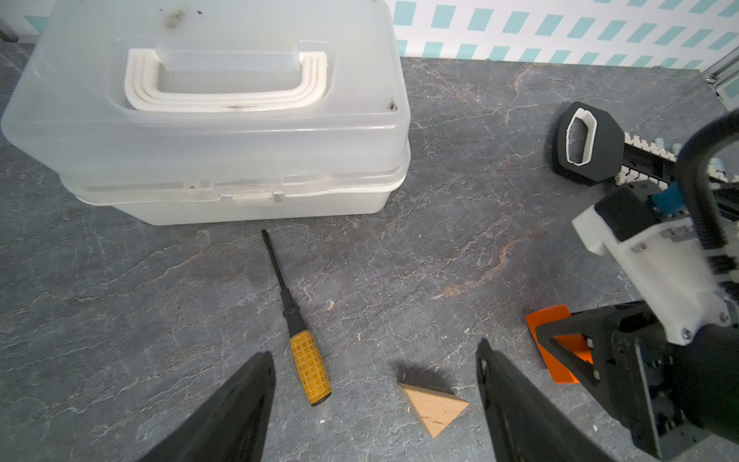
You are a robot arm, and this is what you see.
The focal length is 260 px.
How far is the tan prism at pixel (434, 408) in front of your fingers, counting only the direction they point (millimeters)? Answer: 63 millimeters
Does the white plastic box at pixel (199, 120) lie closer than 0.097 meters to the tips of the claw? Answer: No
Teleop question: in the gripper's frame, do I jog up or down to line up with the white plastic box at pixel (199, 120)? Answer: Up
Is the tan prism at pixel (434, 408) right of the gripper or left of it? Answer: Right
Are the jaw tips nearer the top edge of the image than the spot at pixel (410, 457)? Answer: Yes
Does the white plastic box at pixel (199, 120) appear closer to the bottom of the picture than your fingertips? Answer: No
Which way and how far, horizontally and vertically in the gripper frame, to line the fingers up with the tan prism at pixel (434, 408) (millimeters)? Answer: Right: 50 millimeters, down: 134 millimeters
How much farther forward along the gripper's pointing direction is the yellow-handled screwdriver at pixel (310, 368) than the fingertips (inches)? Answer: 3.2 inches
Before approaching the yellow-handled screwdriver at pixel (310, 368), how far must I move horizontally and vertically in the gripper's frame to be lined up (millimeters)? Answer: Left: 53 millimeters, down: 112 millimeters
